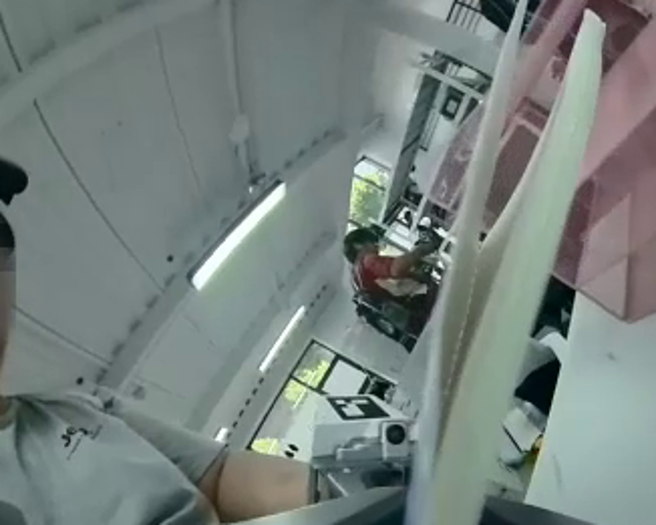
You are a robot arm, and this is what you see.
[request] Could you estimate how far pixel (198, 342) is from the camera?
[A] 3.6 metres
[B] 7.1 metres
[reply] A
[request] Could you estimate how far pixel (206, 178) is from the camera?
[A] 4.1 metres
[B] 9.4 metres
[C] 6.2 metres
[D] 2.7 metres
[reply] D
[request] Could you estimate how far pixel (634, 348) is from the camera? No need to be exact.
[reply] 0.2 metres
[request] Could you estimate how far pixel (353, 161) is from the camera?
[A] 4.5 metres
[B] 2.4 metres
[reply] A
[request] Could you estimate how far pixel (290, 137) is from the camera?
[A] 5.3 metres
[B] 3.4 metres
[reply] B
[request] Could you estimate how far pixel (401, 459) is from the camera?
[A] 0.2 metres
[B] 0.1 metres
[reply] A
